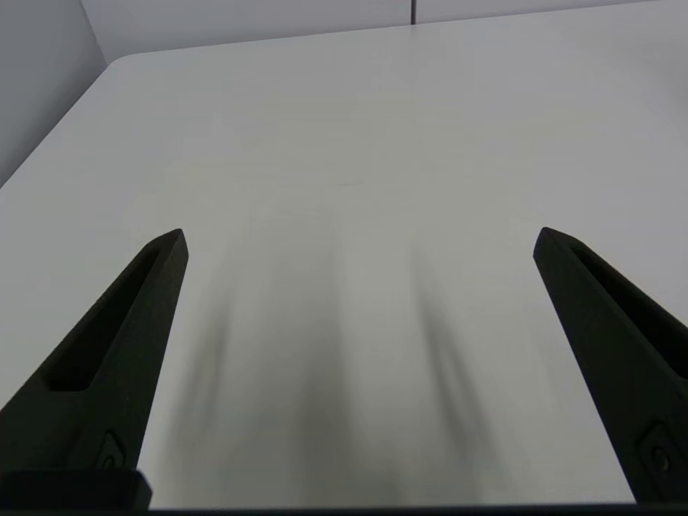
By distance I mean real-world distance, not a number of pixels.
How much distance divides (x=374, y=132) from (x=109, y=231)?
0.214 meters

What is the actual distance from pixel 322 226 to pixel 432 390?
13.0cm

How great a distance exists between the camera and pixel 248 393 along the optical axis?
0.675 ft

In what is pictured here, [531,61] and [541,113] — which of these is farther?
[531,61]

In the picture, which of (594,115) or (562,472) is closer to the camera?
(562,472)

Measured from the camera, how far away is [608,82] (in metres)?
0.415

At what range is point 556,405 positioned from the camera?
0.192 meters

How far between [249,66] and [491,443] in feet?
1.533

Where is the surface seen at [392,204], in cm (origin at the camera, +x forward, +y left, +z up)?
(30.4, -3.1, 3.5)

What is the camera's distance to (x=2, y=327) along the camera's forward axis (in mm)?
245

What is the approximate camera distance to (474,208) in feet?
0.966

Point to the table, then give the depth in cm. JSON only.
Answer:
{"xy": [126, 64], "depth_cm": 55.7}

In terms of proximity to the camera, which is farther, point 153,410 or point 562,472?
point 153,410

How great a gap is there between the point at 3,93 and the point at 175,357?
319mm

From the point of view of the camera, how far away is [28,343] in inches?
9.28

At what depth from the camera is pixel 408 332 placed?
0.226m

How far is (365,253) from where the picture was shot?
27.0 centimetres

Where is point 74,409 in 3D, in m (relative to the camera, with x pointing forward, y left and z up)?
(0.068, 0.041, -0.023)
